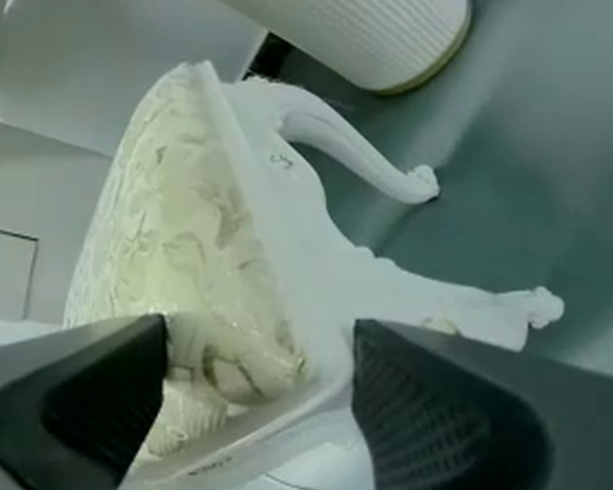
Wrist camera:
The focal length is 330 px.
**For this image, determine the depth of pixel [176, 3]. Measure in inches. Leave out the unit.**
24.6

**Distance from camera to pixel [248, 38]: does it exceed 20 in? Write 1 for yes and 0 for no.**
1

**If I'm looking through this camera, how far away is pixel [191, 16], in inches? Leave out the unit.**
26.3

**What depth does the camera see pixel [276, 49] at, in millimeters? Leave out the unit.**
844

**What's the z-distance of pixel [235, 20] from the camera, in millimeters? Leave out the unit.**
726

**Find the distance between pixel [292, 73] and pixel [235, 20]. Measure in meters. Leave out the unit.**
0.214

